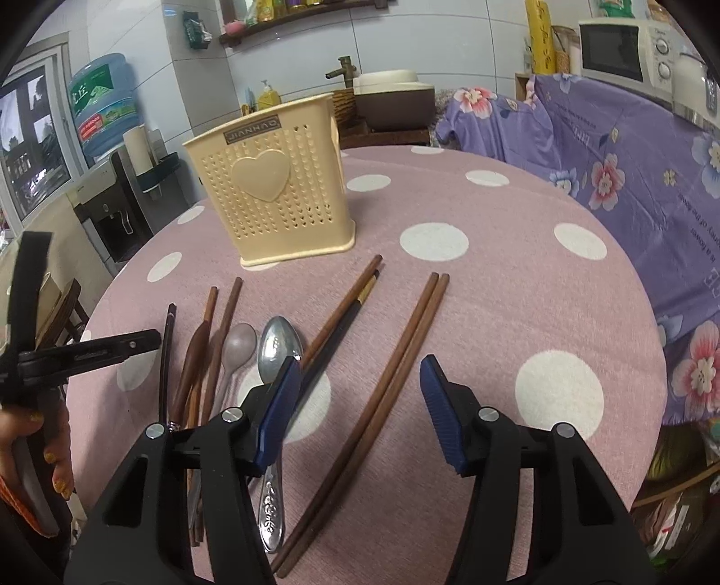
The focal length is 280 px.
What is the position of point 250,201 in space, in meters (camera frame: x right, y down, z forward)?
(-0.103, -0.085, 0.239)

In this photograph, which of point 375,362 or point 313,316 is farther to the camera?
point 313,316

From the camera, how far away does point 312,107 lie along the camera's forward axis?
0.179m

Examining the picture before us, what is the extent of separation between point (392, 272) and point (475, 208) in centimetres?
15.4

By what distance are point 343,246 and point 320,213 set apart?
42 millimetres

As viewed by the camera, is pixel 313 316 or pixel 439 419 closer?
pixel 439 419

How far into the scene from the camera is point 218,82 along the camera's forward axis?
81.3cm

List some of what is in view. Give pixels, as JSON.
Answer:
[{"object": "microwave", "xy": [626, 49]}, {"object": "purple flowered cloth", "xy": [630, 171]}]

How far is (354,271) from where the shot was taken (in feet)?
0.828

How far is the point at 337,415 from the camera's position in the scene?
15.6 cm

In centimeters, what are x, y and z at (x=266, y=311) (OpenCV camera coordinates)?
(-8.3, 1.8, 23.5)

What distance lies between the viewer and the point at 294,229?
0.263m

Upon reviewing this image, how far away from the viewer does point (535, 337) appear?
0.550 feet

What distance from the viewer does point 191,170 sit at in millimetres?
846

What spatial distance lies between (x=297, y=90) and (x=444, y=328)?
123.6cm

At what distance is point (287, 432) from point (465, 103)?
0.840m

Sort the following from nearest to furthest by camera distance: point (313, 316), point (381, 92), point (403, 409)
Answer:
point (403, 409) < point (313, 316) < point (381, 92)

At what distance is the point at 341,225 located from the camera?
0.264 meters
